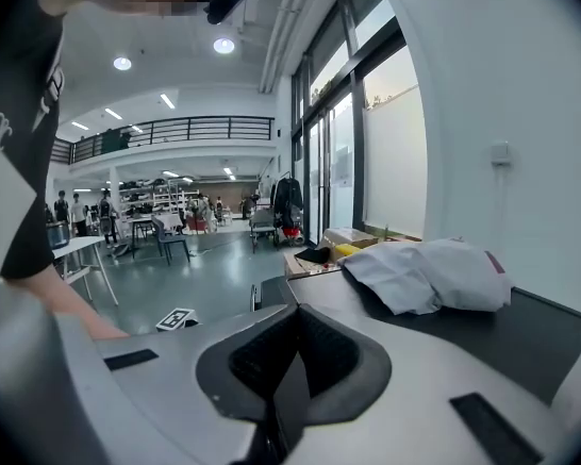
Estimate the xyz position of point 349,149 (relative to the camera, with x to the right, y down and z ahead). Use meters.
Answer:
(0.710, -1.007, 1.740)

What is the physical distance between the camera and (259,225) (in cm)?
321.8

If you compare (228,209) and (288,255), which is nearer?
(288,255)

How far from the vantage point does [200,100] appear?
3.96 metres

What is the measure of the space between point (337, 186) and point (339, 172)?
0.19 meters

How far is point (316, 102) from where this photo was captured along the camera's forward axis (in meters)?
2.15

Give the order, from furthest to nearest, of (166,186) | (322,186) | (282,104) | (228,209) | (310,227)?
1. (228,209)
2. (166,186)
3. (282,104)
4. (310,227)
5. (322,186)

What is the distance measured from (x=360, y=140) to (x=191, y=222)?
559.5 centimetres

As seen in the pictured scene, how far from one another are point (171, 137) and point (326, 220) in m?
5.38

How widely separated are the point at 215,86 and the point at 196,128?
5.501 ft

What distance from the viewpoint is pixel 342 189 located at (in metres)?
2.00

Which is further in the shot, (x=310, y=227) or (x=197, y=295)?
(x=310, y=227)

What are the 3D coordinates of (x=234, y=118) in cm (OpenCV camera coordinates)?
(-181.5, -360.2, 434.8)

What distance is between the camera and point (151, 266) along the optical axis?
2.26 metres

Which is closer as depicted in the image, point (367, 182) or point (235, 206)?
point (367, 182)

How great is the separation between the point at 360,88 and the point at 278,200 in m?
2.24

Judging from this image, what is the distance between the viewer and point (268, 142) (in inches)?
177.89

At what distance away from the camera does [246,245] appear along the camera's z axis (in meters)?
3.48

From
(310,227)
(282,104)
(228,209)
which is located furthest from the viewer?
(228,209)

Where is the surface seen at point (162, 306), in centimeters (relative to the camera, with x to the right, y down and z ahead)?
(-133.0, 77.4, 134.8)

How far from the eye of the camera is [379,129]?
1.29 metres

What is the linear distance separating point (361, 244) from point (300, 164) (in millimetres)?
2933

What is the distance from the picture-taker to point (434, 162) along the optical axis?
59.8 cm
